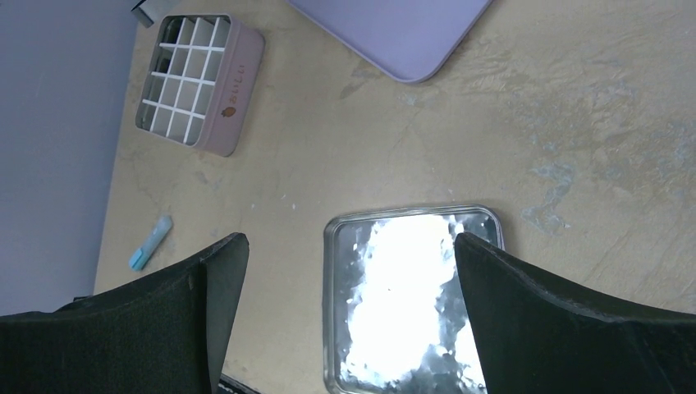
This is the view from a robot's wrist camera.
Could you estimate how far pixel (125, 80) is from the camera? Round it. Around 73 centimeters.
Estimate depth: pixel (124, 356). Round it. That's 7 centimeters.
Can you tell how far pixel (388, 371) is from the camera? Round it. The depth is 34 centimeters.
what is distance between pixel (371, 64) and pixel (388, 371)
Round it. About 32 centimeters.
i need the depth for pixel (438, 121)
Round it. Maybe 35 centimeters.
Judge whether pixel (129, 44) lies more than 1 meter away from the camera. no
